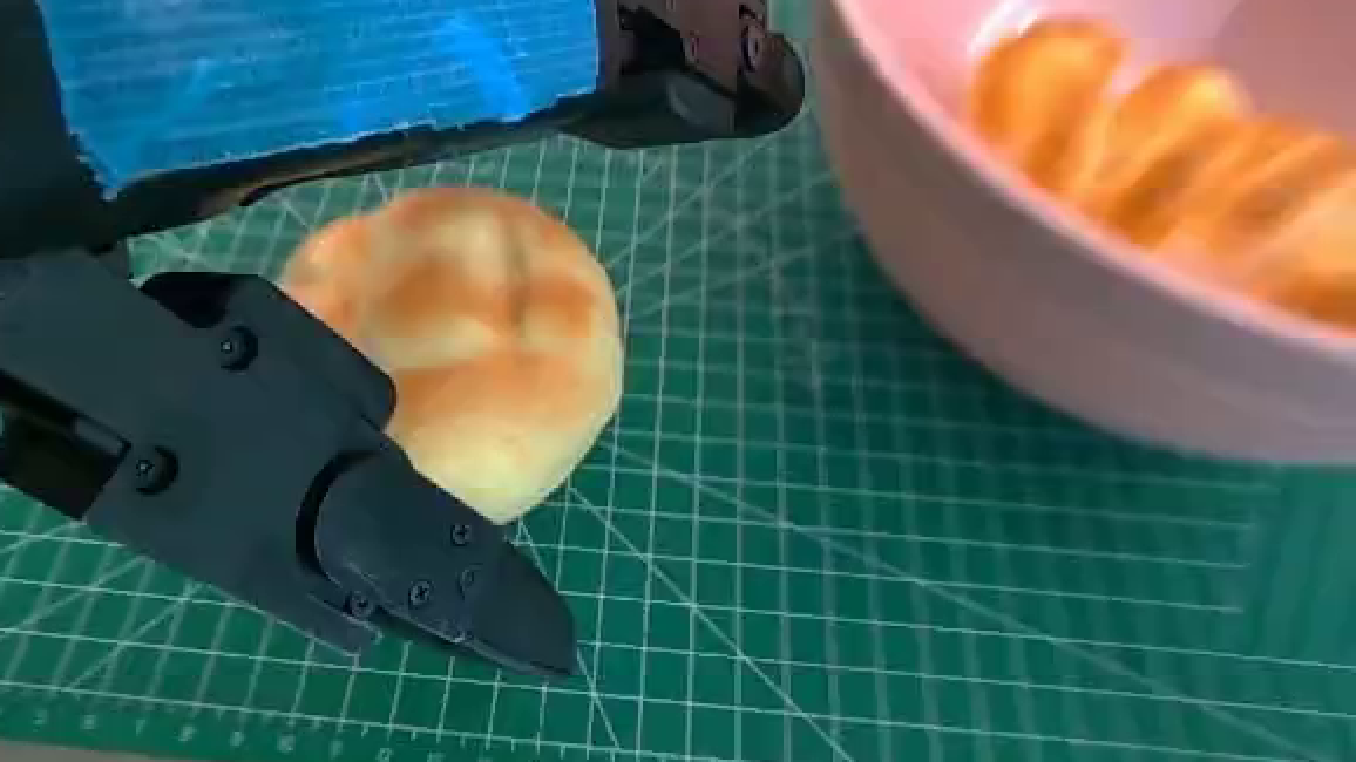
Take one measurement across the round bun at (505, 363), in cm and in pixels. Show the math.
Real size ~ 6.9 cm
Edges: (387, 203), (579, 463)
Apparent size = sqrt((579 - 387)**2 + (463 - 203)**2) = 323 px
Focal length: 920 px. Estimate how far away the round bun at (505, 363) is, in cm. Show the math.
Distance = focal length * real size / apparent size = 920 * 6.9 / 323 = 19.7 cm
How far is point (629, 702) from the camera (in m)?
0.181
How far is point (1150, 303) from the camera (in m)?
0.132
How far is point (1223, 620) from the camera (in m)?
0.193
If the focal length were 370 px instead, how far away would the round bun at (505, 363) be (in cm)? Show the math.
Distance = focal length * real size / apparent size = 370 * 6.9 / 323 = 7.9 cm
